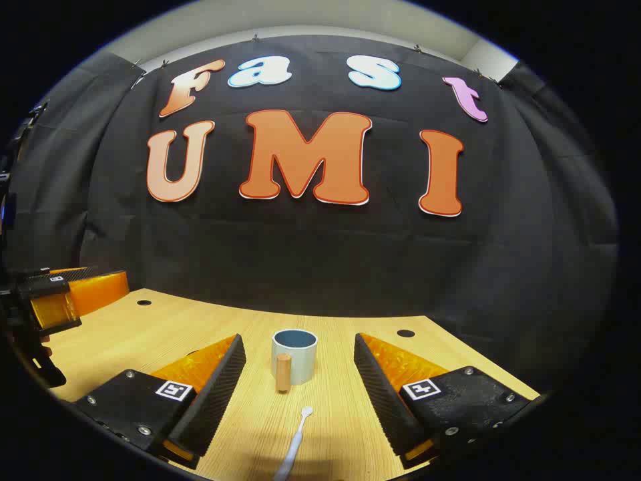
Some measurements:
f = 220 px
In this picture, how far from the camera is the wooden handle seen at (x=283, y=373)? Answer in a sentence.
Measured from the camera, the wooden handle seen at (x=283, y=373) is 9.2 in away.

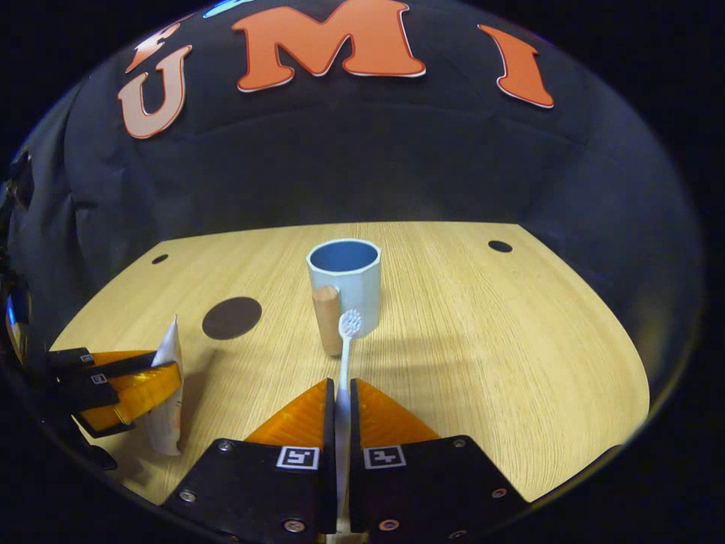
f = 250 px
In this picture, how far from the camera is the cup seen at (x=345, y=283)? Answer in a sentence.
Measured from the camera, the cup seen at (x=345, y=283) is 8.5 in away.

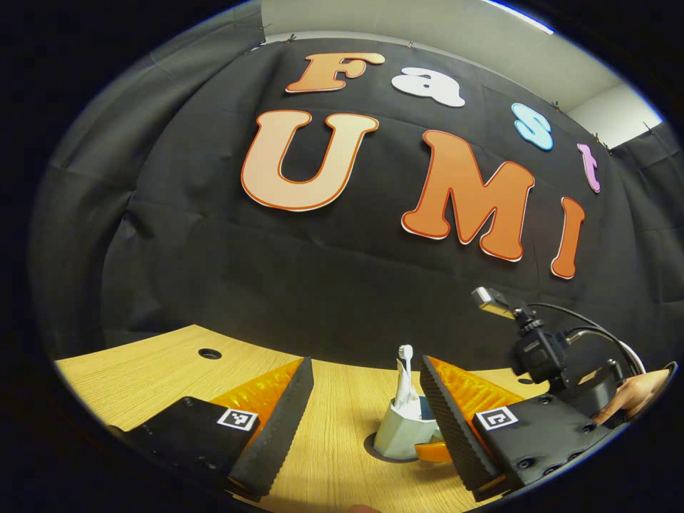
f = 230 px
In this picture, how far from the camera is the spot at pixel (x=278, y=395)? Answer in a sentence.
Measured from the camera, the spot at pixel (x=278, y=395) is 3.5 in away.

